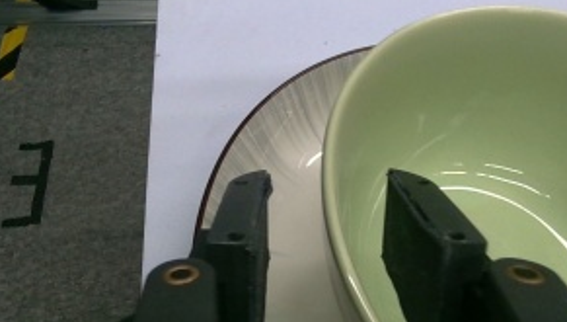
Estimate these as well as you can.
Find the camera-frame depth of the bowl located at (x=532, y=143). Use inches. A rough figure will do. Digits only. 6
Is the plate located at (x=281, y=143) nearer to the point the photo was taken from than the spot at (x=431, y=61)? No.
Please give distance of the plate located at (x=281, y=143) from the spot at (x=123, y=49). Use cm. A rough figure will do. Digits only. 103
